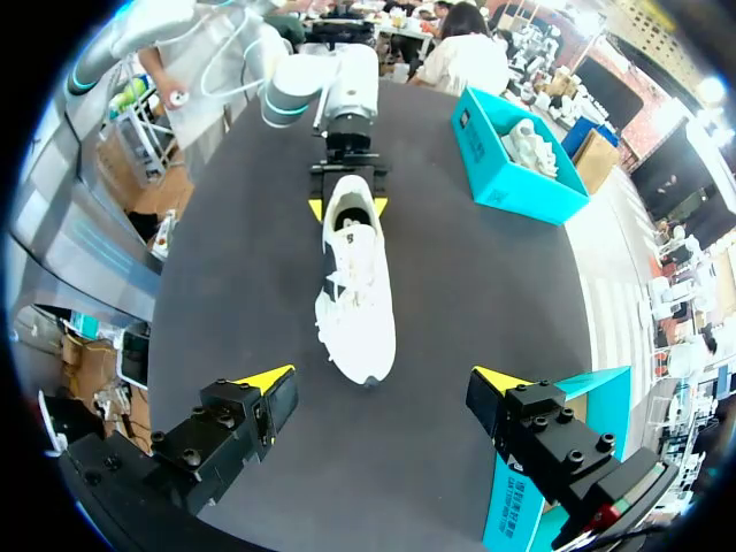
What distance separates pixel (298,443) from the shoe near (355,288) (inches)? Answer in a sentence. -> The segment joining pixel (298,443) and the shoe near (355,288) has a length of 9.9 inches.
Can you measure pixel (368,487) to pixel (508,227) (inches)? Answer in a sentence. -> The real-world distance between pixel (368,487) and pixel (508,227) is approximately 23.2 inches.
How far back from the lens is the shoe near (355,288) (inches)? Answer in a sentence. -> The camera is separated from the shoe near (355,288) by 11.9 inches.
